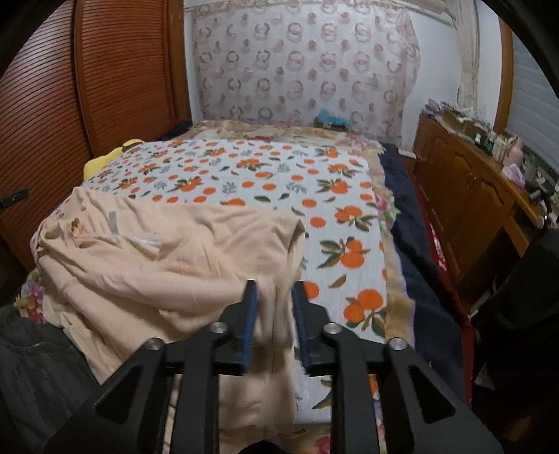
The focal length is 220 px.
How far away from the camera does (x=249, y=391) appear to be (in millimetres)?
124

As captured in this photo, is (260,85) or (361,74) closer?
(361,74)

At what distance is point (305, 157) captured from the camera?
0.410 meters

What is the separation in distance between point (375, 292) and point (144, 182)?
42.8 centimetres

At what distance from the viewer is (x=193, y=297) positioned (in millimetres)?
153

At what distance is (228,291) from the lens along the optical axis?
152mm

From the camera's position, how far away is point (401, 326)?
0.395 metres

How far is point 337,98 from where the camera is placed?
1709mm

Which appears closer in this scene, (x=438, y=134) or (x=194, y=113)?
(x=438, y=134)

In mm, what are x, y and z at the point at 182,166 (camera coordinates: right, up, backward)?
(-189, 136, -405)

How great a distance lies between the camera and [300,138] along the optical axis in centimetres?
124.6

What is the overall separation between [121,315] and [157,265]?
0.068 meters

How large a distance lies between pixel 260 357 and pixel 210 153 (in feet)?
1.391

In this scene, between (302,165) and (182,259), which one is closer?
(182,259)

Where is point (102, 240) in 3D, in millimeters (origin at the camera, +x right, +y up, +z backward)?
(-239, -12, -230)

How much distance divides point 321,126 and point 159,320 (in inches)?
78.22

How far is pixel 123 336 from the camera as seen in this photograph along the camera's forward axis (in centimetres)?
15.0

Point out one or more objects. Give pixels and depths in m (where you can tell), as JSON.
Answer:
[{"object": "dark blue blanket", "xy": [415, 251], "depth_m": 0.548}, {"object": "wooden dresser", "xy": [471, 196]}, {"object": "white label", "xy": [113, 220], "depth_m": 0.234}]
